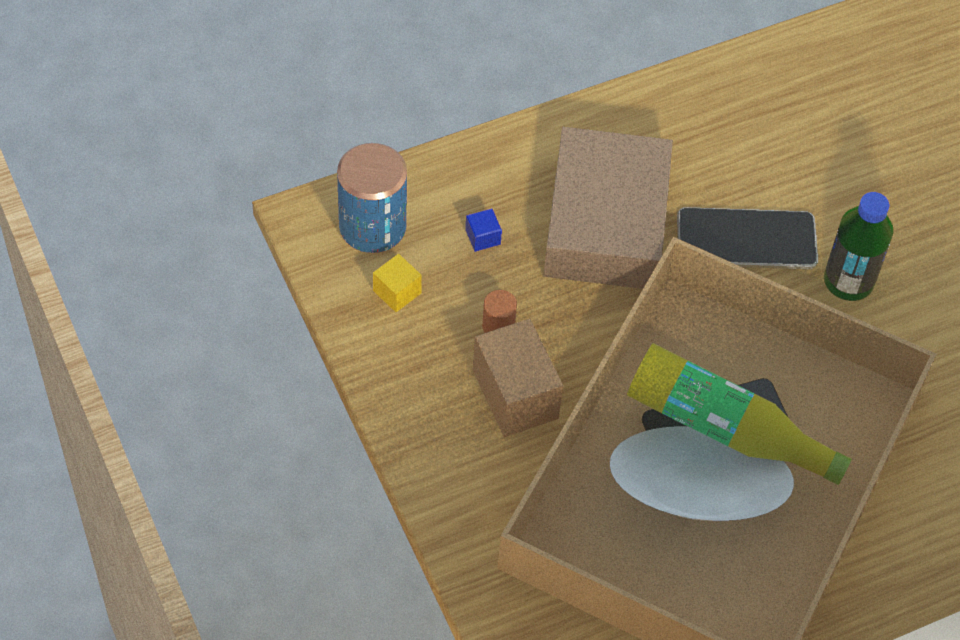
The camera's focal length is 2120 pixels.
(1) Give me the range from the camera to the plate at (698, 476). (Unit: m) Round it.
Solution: 2.2 meters
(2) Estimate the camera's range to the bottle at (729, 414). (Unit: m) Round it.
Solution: 2.1 meters
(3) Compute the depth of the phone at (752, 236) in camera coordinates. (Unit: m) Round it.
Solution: 2.3 meters
